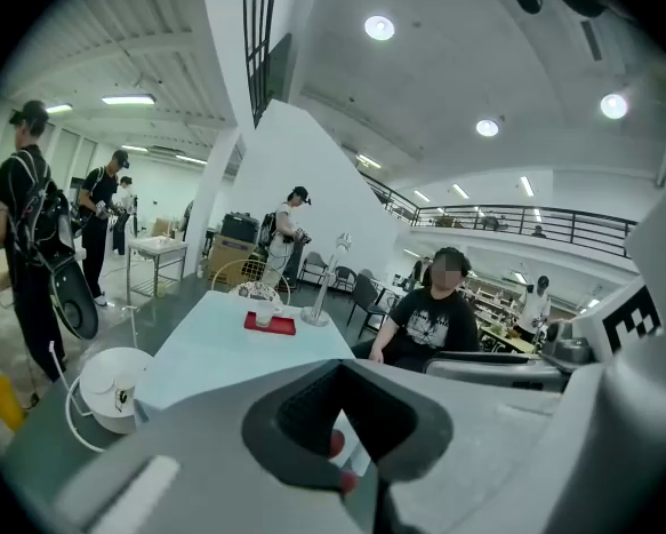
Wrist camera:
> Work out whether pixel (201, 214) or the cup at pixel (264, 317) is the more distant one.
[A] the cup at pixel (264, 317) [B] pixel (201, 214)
[B]
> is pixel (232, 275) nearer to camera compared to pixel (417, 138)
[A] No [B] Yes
[B]
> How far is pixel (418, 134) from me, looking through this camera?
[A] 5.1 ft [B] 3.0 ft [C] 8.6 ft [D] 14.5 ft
[D]
